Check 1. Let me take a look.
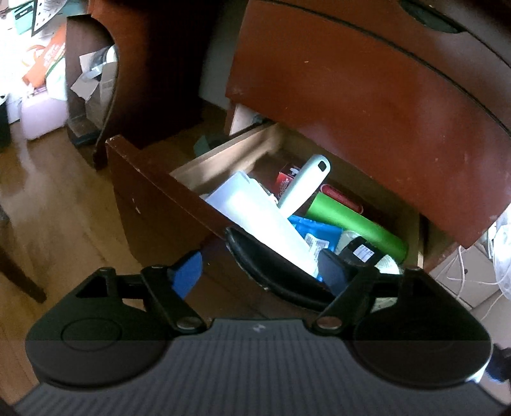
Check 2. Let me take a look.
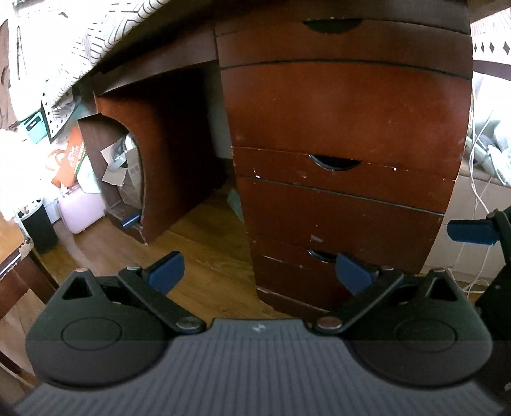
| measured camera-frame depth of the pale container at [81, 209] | 1005 millimeters |
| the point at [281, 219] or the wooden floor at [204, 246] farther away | the wooden floor at [204, 246] |
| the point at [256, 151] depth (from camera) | 377 millimeters |
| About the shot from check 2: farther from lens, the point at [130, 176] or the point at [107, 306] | the point at [130, 176] |
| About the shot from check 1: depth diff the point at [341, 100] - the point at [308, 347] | 170 millimeters |
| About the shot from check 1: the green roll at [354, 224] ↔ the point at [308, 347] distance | 266 millimeters |
